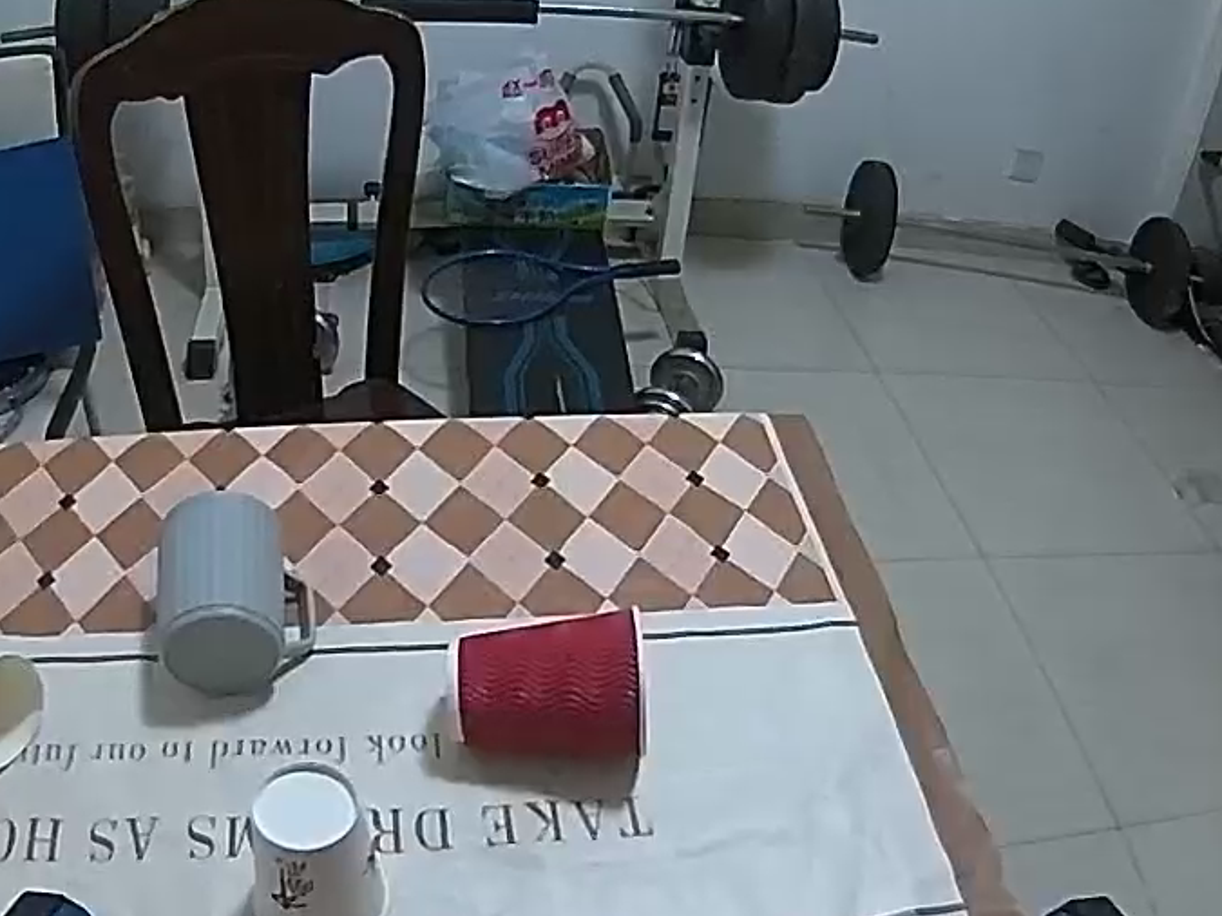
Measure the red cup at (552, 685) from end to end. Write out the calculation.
Real size ≈ 10.1 cm
Endpoints: (453, 685), (639, 685)
Size in pixels = 639 − 453 = 186 px
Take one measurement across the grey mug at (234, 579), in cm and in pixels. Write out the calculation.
Real size ≈ 12.1 cm
Endpoints: (234, 493), (234, 694)
Size in pixels = 694 − 493 = 201 px
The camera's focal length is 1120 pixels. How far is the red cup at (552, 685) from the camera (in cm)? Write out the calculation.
Depth = focal length × real size ÷ size in pixels = 1120 × 10.1 ÷ 186 = 60.8 cm
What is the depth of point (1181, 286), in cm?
253.3
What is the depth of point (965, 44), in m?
2.355
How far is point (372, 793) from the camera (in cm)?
61.1
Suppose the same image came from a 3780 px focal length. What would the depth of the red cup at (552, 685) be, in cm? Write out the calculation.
Depth = focal length × real size ÷ size in pixels = 3780 × 10.1 ÷ 186 = 205.3 cm
